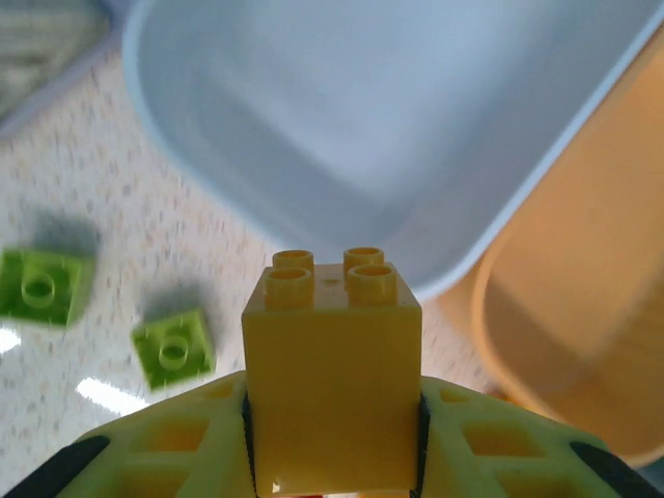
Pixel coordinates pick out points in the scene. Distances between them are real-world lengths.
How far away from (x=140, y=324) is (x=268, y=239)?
102mm

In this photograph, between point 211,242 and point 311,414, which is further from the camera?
point 211,242

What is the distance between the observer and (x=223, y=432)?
0.210 feet

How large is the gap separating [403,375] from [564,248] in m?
0.228

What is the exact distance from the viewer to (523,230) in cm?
24.9

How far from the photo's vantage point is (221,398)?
7.5cm

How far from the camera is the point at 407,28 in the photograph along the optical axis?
22.0 cm

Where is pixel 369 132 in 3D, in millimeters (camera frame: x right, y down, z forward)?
(21, -64, 222)

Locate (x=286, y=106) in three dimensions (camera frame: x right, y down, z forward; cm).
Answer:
(-2.3, -7.4, 21.0)

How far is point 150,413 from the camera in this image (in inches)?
2.74

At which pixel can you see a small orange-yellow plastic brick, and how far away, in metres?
[332, 352], 0.076 metres

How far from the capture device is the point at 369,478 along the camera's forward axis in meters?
0.079

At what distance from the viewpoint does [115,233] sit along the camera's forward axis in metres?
0.201

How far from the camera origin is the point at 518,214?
17.6 centimetres

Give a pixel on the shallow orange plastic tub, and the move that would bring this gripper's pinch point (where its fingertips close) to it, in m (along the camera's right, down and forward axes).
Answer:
(569, 342), offset (0.157, 0.029, 0.174)

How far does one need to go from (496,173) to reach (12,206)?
0.232 metres

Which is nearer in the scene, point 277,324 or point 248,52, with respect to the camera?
point 277,324

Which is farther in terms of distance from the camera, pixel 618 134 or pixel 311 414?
pixel 618 134

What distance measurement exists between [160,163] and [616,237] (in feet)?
0.938
